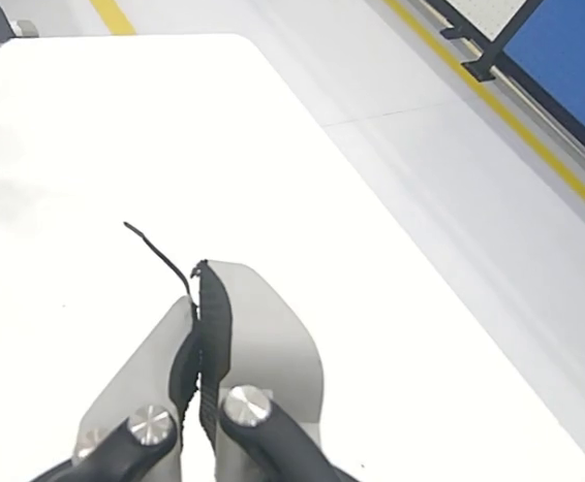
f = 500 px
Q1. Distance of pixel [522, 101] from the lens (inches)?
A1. Estimated at 94.3 in.

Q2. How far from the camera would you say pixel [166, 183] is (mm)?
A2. Approximately 470 mm.

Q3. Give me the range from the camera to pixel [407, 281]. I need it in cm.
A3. 52.5 cm or so.

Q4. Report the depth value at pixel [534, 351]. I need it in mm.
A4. Estimated at 1528 mm.

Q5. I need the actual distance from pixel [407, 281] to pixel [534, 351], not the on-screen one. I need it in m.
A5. Estimated: 1.205 m.

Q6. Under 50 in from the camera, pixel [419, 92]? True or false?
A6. false

